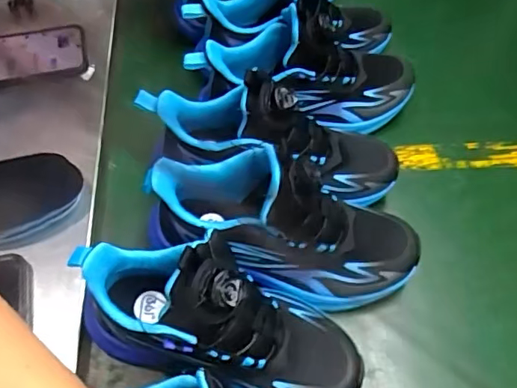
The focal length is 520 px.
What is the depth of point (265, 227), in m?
0.377
